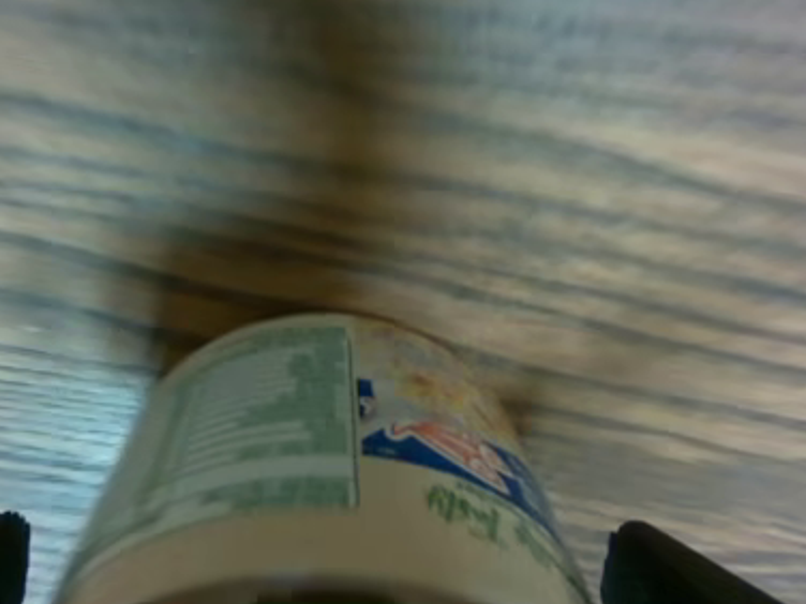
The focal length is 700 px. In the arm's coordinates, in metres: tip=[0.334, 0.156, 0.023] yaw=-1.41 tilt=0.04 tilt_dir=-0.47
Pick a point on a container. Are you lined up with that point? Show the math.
Container: pixel (322, 530)
Where the gripper would land: (315, 436)
Gap right in the image ≈ -0.001 m
Gap up in the image ≈ 0.021 m (measured in the arm's xy plane; from this camera angle, the point appears below the landing spot)
Image right, in the arm's axes = (cos(yaw), sin(yaw)) = (cos(-1.41), sin(-1.41)) = (0.160, -0.987)
Image up, in the arm's axes = (-sin(yaw), cos(yaw)) = (0.987, 0.160)
Move = gap right × image right + gap up × image up = -0.001 × (0.160, -0.987) + 0.021 × (0.987, 0.160) = (0.021, 0.004) m
Target = tip + move = (0.334, 0.156) + (0.021, 0.004) = (0.355, 0.160) m
Distance to move = √(0.021² + 0.004²) = 0.021 m
Lined up (within 0.02 m)? 0.021 ≥ 0.02, so no
